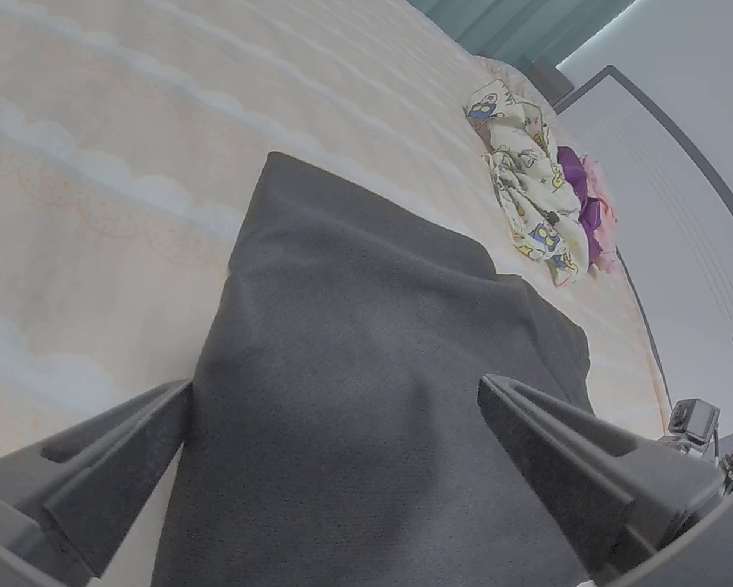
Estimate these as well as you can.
**The spot at (90,50) nearer to the lens than the spot at (594,208)? Reply YES or NO.**
YES

**Estimate the true distance between the spot at (234,287) and the spot at (594,208). Roughly is fine.**
0.52 metres

**Which one is closer up, the spot at (234,287) or the spot at (331,159)?**
The spot at (234,287)

**What is the true 3D distance from the spot at (90,50) to the spot at (204,124)? Roughly is fine.**
0.08 metres

**What's the depth to the spot at (165,132)? Roughly is fine.**
0.11 metres

